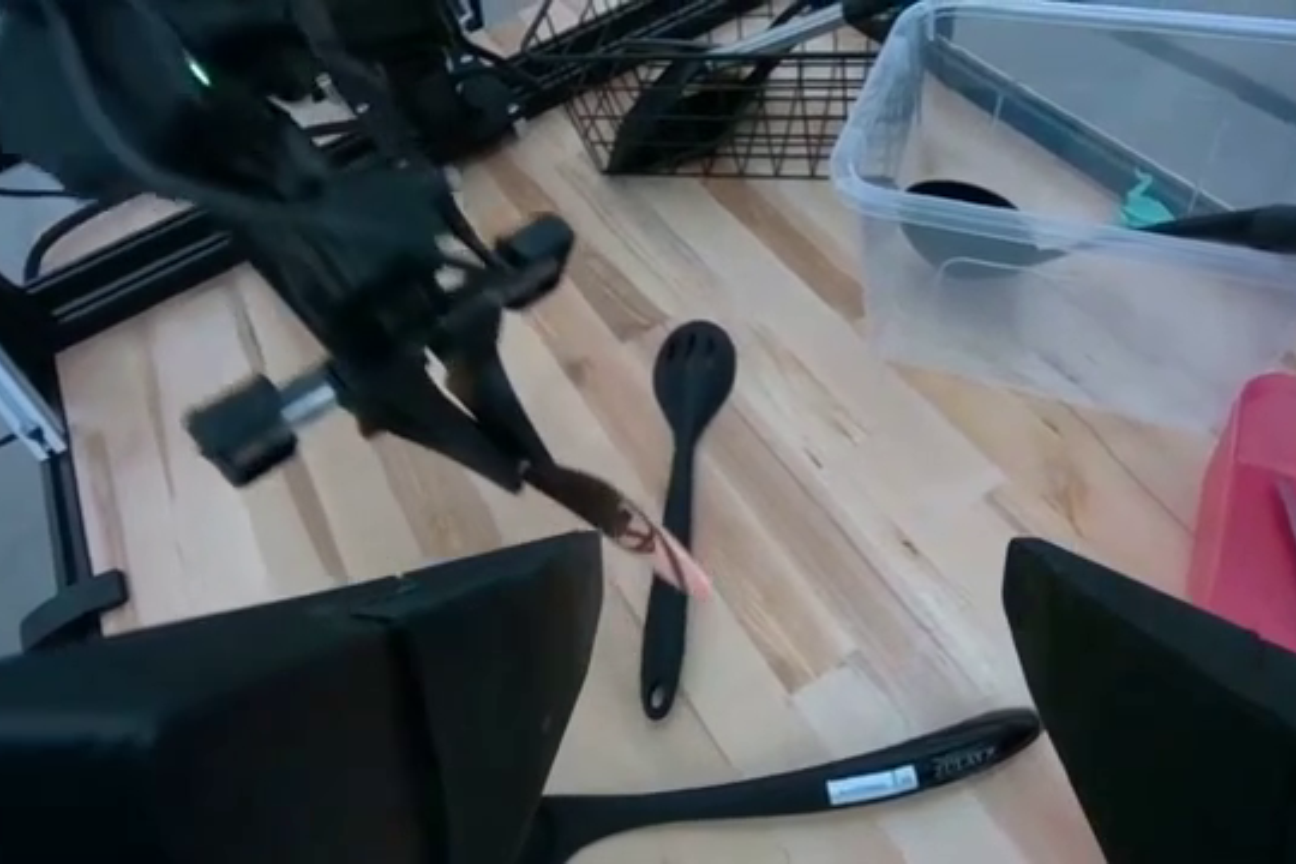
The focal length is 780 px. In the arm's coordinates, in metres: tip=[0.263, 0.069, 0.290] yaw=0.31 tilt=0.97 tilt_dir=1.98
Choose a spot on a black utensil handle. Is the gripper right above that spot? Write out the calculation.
Black utensil handle: pixel (666, 625)
Spot straight below the gripper: (852, 848)
Error right in the image ≈ -0.091 m
Error up in the image ≈ 0.109 m
Image right, in the arm's axes = (cos(yaw), sin(yaw)) = (cos(0.31), sin(0.31)) = (0.952, 0.305)
Image up, in the arm's axes = (-sin(yaw), cos(yaw)) = (-0.305, 0.952)
Move = error right × image right + error up × image up = -0.091 × (0.952, 0.305) + 0.109 × (-0.305, 0.952) = (-0.120, 0.076) m
Target = tip + move = (0.263, 0.069) + (-0.120, 0.076) = (0.143, 0.145) m
Distance to move = √((-0.120)² + 0.076²) = 0.142 m
Lined up (within 0.02 m)? 0.142 ≥ 0.02, so no
